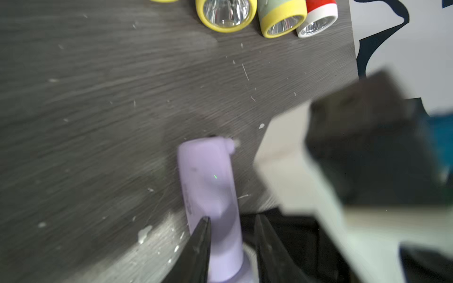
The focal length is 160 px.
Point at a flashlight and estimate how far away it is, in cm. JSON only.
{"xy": [225, 16], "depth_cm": 12.5}
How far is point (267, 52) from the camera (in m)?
0.185
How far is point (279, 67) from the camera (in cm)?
19.9
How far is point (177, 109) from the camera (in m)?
0.120
